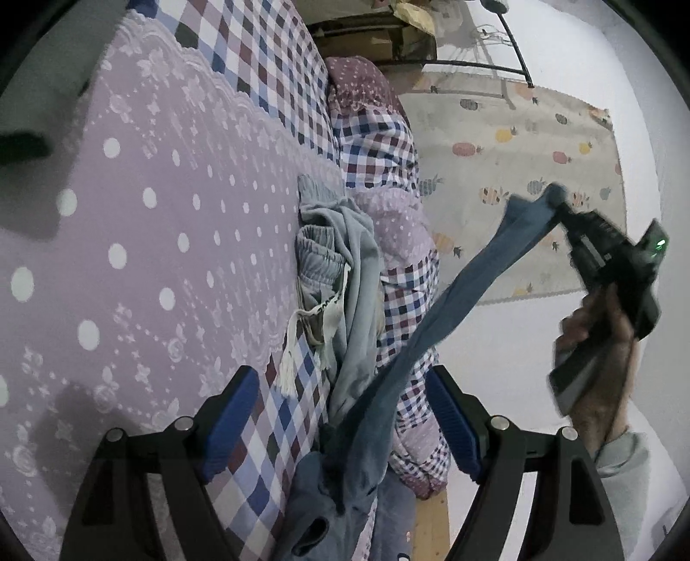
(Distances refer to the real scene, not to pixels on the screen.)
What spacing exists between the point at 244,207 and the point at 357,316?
237 mm

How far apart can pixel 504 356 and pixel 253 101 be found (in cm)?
157.3

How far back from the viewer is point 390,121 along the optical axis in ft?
1.865

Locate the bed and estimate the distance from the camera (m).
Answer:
(171, 224), 0.104 m

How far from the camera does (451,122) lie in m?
0.965

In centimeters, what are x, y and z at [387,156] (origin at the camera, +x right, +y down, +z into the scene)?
(12.5, -38.1, 62.3)

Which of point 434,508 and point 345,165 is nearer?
point 345,165

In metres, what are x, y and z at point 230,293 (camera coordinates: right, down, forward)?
(-0.072, -0.004, 0.164)

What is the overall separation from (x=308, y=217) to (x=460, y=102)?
120.2 centimetres

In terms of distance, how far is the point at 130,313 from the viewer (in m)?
0.077

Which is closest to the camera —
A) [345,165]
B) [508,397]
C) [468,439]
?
[468,439]

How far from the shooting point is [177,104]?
0.094 meters

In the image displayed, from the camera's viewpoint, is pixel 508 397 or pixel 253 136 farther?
pixel 508 397

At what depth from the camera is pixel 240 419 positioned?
3.52 inches

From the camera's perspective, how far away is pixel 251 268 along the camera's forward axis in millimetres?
208

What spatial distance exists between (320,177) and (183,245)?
0.374m

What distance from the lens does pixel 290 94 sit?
0.935 ft

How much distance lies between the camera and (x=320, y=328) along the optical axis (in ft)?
1.060
